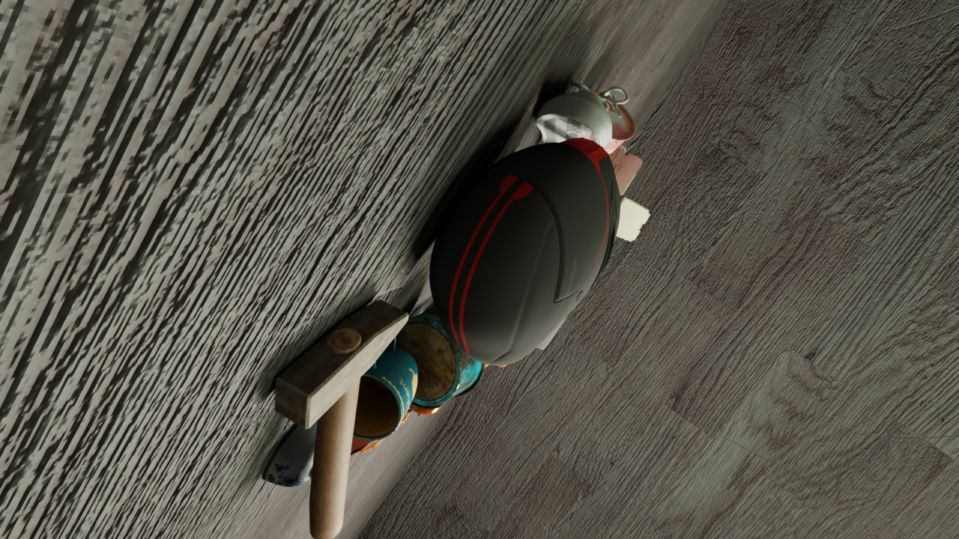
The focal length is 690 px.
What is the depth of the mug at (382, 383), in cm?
78.9
